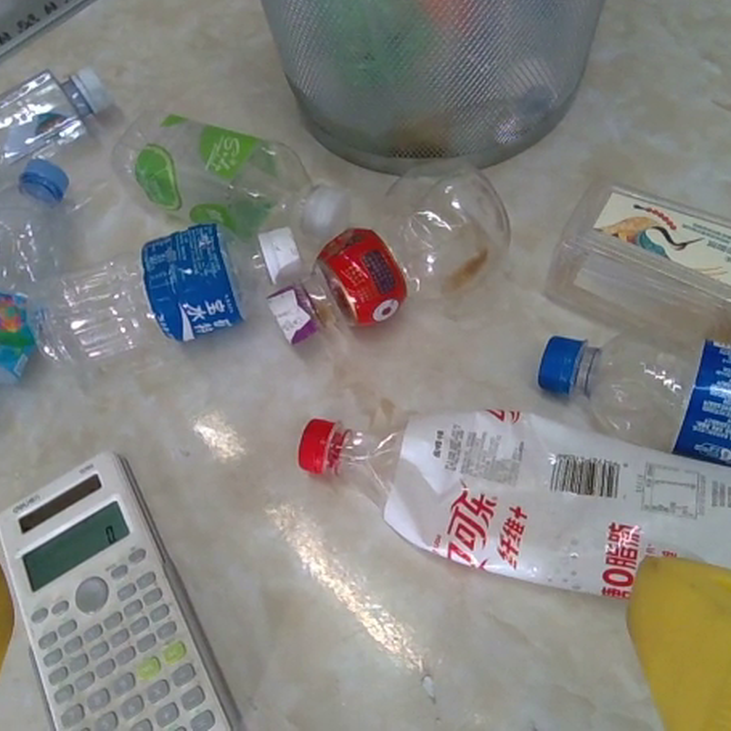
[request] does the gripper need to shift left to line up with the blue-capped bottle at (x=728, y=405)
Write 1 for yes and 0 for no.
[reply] 0
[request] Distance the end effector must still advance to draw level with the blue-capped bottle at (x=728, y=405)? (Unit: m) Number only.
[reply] 0.170
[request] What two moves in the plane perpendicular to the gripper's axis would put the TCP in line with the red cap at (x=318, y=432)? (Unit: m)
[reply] right 0.001 and down 0.109
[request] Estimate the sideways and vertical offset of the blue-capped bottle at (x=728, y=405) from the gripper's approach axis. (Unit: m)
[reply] right 0.183 and down 0.070
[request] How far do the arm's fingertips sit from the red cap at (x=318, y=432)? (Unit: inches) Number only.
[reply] 9.3
